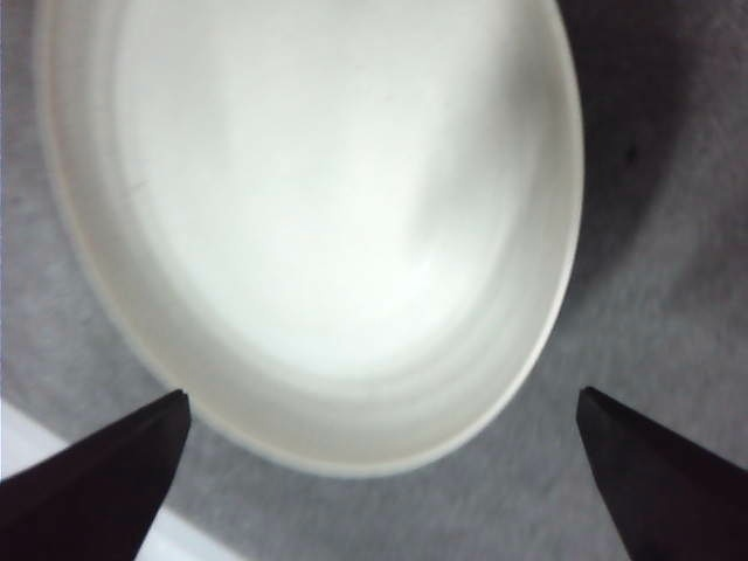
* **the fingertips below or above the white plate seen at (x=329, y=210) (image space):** Below
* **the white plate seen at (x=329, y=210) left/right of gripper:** Left
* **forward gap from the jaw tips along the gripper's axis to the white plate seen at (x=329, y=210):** 8.1 centimetres
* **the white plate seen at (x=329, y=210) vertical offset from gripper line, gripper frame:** Up: 2.7 centimetres
